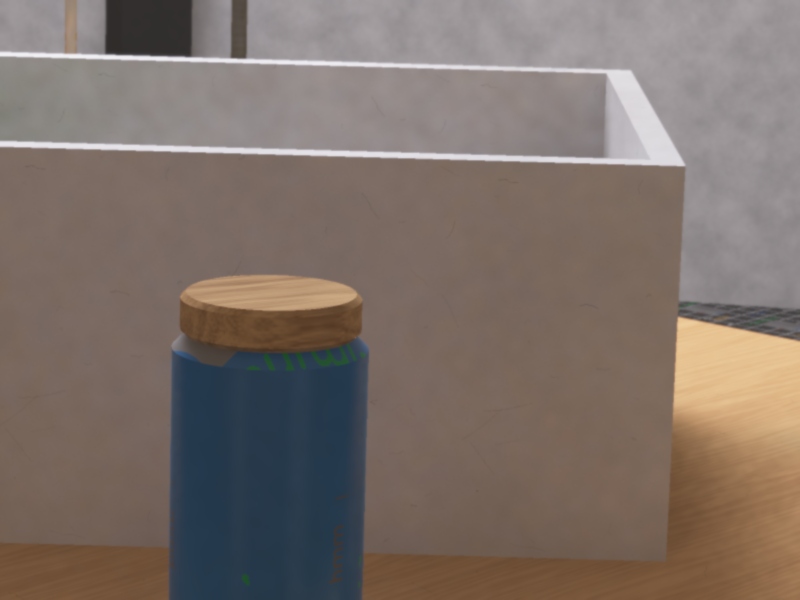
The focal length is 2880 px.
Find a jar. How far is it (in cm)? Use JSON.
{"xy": [268, 441], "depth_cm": 99.2}
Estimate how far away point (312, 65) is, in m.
1.466
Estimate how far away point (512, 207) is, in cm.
119.0
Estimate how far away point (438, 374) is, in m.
1.205
